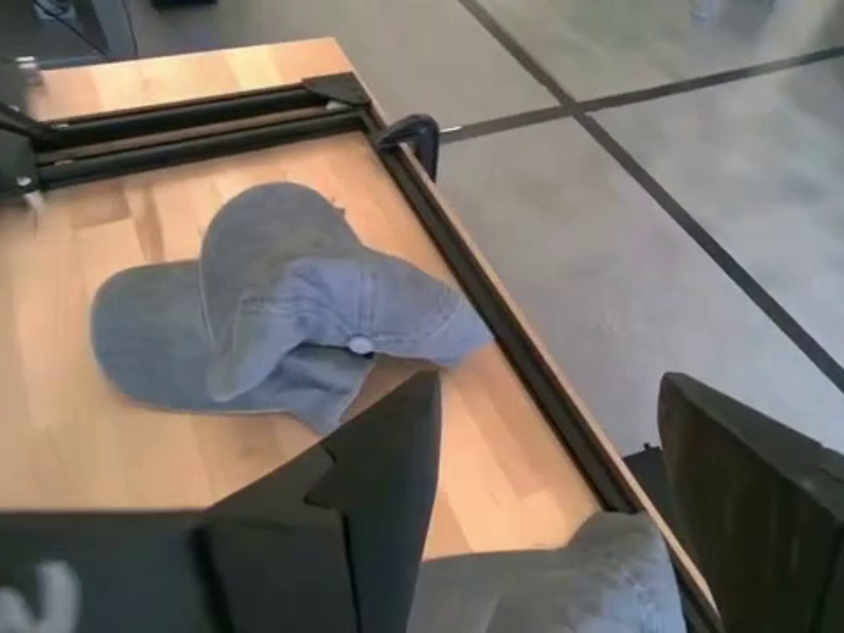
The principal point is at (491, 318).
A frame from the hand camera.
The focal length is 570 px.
Operator: To reach the small round button, what x, y, z offset in mm should be added to the fingertip position? Axes are the camera's: x forward, y left, z up.
Robot: (296, 103, -2)
Operator: where's the grey hat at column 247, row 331 relative to the fingertips? xyz in mm, axes x forward, y left, z up
Robot: (245, 162, 8)
